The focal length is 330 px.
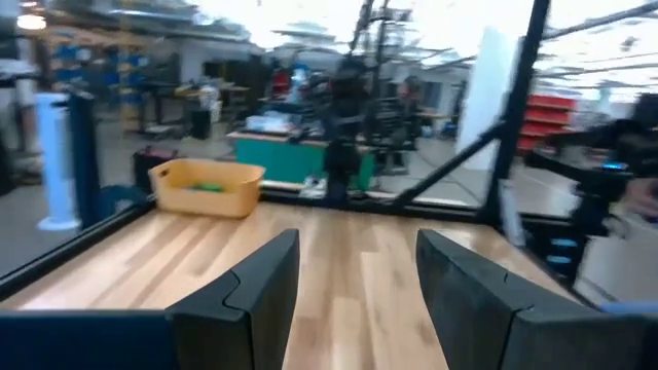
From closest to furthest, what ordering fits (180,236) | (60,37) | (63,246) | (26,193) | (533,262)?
1. (63,246)
2. (180,236)
3. (533,262)
4. (26,193)
5. (60,37)

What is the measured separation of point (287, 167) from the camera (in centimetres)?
170.1

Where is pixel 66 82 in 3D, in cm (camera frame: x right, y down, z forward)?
(-312.7, -124.5, 388.7)

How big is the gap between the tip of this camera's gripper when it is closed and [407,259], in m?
0.48

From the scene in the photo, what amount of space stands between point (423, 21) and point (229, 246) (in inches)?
170.33

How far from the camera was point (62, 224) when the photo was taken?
2.31 m

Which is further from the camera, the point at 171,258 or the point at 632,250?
the point at 632,250

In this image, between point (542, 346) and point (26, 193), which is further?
point (26, 193)

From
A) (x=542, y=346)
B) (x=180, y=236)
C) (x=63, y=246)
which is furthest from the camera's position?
(x=180, y=236)

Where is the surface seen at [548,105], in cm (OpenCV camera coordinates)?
(245.7, -93.8, 373.6)

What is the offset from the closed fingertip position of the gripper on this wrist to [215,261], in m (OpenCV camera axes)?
(-0.181, 0.089, 0.380)

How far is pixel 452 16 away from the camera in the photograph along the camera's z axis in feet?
13.37

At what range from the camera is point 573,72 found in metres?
3.75

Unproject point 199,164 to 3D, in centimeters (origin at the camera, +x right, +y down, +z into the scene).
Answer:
(-29.5, -5.2, 74.8)

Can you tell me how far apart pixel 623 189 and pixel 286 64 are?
4.03 metres

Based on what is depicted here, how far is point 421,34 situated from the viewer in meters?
4.05

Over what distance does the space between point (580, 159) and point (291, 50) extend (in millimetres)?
3948

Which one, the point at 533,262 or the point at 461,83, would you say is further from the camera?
the point at 461,83

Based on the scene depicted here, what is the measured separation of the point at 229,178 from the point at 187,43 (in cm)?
439.8

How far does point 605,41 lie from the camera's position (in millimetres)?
3534

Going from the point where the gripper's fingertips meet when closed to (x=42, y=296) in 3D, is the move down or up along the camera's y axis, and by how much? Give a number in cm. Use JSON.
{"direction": "down", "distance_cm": 10.5}

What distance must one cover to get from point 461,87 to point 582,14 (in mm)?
1405

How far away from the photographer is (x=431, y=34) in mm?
4071

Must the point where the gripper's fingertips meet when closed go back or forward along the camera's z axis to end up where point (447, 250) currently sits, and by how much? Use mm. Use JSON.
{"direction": "back", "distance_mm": 21}

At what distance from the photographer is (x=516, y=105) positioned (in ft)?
2.30

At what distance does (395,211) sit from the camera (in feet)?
2.53

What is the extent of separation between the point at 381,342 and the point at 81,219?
208.6cm
